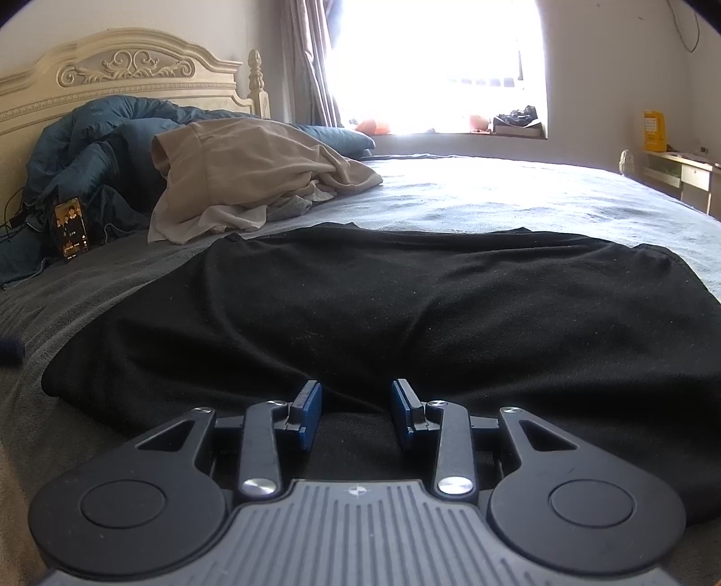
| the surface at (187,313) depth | 19.4 cm. |
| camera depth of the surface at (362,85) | 222.7 cm. |
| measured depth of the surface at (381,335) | 17.7 cm. |
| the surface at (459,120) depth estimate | 221.2 cm. |
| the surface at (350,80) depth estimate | 219.5 cm. |
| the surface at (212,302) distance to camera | 20.3 cm. |
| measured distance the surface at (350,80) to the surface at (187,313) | 269.5 cm. |
